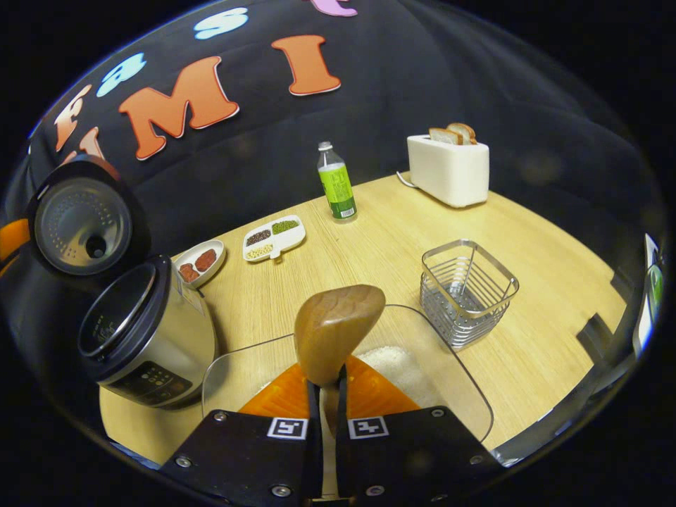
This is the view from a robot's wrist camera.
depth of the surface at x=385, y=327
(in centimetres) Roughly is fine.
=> about 27 cm
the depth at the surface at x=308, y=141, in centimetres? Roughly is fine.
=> about 61 cm
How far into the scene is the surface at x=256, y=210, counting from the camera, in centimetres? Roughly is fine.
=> about 70 cm
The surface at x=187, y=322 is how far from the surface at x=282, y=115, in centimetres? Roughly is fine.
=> about 64 cm
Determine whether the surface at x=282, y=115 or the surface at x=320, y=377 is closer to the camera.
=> the surface at x=320, y=377
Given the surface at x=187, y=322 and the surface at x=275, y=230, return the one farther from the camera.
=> the surface at x=275, y=230
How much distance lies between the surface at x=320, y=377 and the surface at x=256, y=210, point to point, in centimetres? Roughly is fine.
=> about 69 cm
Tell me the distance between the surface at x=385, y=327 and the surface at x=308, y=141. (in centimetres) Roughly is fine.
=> about 62 cm
